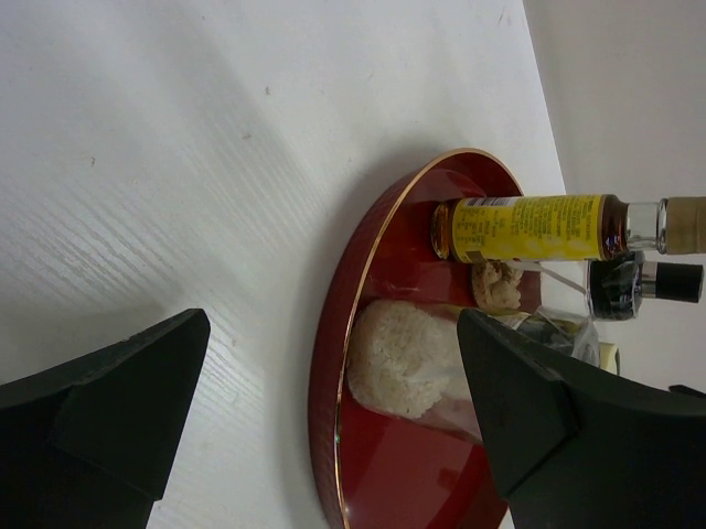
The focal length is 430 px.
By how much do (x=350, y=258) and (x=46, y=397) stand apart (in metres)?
0.154

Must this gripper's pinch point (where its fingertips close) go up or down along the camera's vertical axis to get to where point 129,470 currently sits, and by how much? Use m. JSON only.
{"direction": "down", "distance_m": 0.031}

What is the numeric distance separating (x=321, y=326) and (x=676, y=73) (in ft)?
1.519

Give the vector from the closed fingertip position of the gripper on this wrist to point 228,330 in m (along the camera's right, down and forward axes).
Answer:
(-0.043, 0.008, 0.028)

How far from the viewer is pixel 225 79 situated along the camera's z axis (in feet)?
0.563

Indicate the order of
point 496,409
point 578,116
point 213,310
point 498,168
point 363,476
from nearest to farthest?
point 496,409 → point 213,310 → point 363,476 → point 498,168 → point 578,116

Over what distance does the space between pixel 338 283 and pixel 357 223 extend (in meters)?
0.041

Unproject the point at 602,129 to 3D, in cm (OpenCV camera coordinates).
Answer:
(30.5, -16.7, 50.3)

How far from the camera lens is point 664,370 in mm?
750

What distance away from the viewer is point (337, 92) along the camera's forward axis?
0.221 m

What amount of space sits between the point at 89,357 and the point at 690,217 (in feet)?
0.826

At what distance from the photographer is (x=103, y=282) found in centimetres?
14.0

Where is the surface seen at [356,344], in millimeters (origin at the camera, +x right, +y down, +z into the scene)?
(6, 38, 221)

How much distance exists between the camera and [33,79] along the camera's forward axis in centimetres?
12.4

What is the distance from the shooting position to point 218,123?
17.0 centimetres

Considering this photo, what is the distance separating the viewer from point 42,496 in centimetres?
7.5

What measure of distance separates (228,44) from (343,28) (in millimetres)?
77

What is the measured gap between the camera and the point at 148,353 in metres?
0.111

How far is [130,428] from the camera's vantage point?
10.2cm

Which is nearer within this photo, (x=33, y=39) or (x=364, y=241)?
(x=33, y=39)

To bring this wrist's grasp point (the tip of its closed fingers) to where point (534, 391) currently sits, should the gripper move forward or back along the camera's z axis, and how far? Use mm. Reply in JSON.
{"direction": "back", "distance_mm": 63}

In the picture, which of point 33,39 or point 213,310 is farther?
point 213,310

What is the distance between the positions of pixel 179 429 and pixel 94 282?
0.180 feet

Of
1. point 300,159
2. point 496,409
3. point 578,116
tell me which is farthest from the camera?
point 578,116

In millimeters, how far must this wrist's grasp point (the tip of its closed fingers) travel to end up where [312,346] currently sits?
70

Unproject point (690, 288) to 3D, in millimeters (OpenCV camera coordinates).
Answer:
(215, 11, 265)

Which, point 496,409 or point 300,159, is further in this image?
point 300,159
